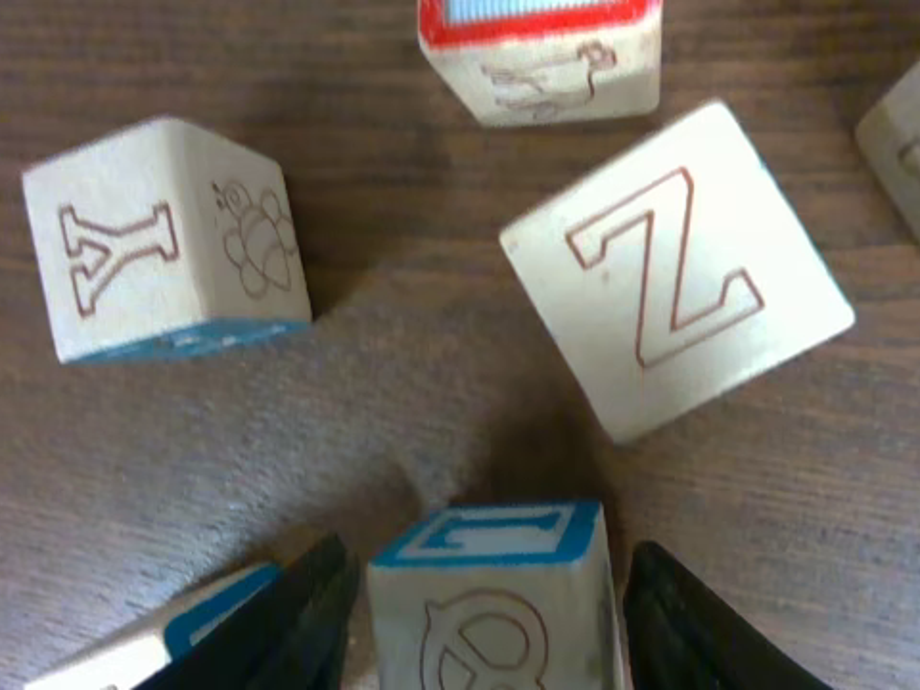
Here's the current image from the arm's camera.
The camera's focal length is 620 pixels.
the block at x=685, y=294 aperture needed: 3.0 cm.
